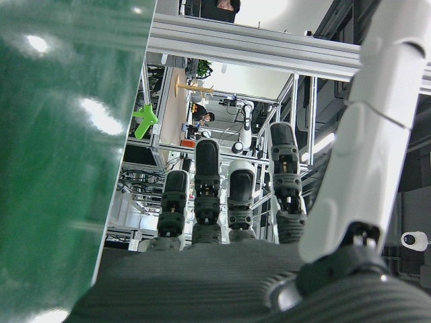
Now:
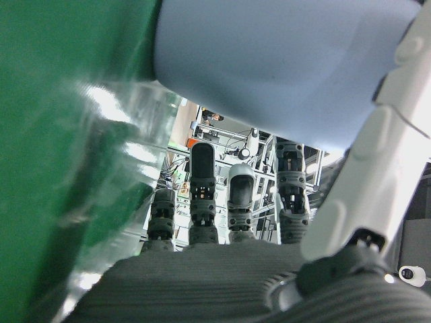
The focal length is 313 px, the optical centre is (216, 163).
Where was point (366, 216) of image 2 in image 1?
moved
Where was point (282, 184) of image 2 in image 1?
moved
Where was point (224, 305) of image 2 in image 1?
moved
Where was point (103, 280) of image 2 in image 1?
on the gripper
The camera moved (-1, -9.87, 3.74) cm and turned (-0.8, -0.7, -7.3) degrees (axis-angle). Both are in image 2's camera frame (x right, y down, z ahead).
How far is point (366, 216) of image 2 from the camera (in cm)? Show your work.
In image 1: it moved, so can't triangulate
Depth ≈ 8.3 cm
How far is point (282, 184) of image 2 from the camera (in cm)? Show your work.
In image 1: it moved, so can't triangulate
Depth ≈ 21.4 cm
